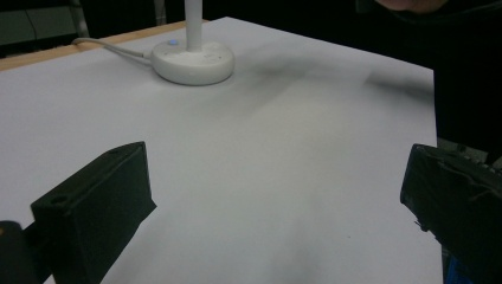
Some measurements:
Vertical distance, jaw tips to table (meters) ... 0.085
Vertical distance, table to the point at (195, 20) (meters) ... 0.072
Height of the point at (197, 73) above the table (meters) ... 0.019
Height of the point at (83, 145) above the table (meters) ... 0.000
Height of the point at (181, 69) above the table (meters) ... 0.022
